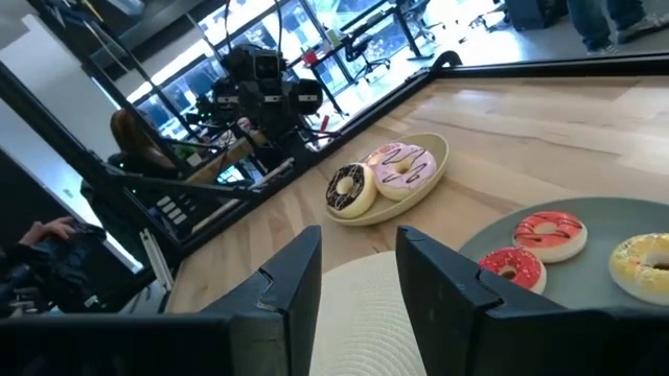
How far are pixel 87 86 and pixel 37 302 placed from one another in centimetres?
360.4

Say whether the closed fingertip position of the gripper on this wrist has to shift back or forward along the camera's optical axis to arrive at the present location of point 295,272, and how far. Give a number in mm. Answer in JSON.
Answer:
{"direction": "back", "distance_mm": 36}

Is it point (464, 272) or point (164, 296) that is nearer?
point (464, 272)

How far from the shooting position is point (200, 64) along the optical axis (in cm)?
434.5

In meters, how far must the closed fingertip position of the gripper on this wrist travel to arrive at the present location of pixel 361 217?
0.362

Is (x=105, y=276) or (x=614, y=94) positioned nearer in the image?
(x=614, y=94)

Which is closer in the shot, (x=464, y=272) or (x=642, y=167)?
(x=464, y=272)

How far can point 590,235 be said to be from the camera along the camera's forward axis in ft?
0.838

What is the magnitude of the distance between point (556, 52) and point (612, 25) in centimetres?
45.5

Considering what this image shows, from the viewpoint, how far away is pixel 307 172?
2.537 feet

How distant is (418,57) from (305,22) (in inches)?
61.85

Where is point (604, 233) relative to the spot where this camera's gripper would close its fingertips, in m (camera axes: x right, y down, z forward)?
(0.191, 0.017, 0.141)

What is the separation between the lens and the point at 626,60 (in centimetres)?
38.9

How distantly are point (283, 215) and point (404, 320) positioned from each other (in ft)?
1.274

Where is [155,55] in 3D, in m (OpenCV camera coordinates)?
(-2.204, -1.620, 4.200)

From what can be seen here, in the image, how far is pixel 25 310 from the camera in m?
0.661

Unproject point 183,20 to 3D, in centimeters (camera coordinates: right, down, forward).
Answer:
(-186.5, -207.5, 422.5)

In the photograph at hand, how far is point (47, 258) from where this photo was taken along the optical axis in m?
0.718

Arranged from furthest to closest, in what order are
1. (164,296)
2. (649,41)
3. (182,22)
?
(182,22)
(649,41)
(164,296)

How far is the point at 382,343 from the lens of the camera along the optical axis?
0.955ft

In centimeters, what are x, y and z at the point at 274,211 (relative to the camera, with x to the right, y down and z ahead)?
(-11.9, 5.2, 69.8)

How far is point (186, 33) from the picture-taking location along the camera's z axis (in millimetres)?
4259

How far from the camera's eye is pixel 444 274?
7.3 centimetres

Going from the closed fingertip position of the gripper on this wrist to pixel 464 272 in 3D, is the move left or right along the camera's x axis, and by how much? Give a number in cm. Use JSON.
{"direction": "right", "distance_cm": 1.8}

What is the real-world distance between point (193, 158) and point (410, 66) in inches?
134.54

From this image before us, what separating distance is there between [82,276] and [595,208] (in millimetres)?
941

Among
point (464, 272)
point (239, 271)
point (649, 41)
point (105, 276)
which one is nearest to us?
point (464, 272)
